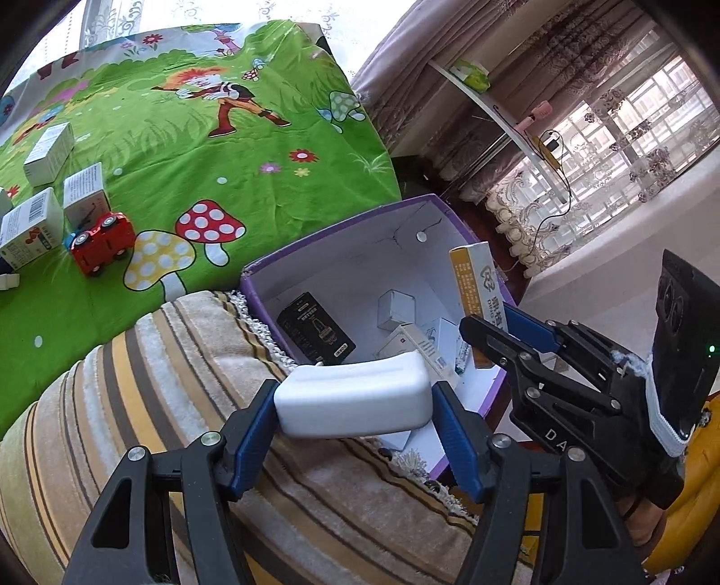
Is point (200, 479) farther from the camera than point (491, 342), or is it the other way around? That would be point (491, 342).
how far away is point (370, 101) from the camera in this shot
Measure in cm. About 78.4 centimetres from the camera.
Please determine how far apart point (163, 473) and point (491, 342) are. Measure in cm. It comes to 16.2 centimetres.
